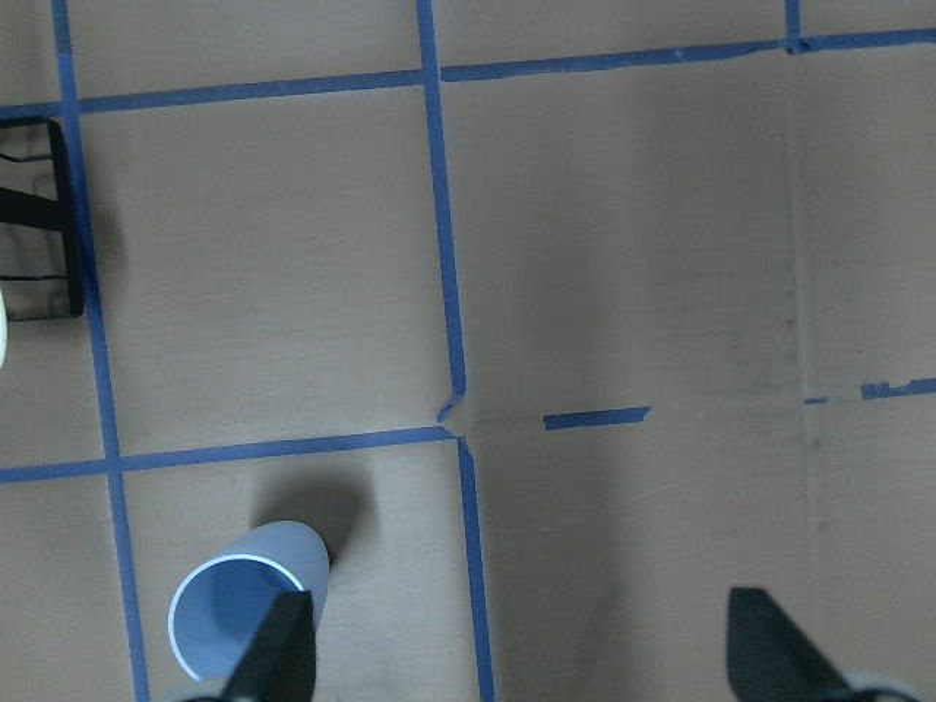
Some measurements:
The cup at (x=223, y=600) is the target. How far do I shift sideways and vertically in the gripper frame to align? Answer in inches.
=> Go 6.6 inches left and 4.9 inches down.
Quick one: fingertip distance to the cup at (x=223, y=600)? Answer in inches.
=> My estimate: 12.8 inches.
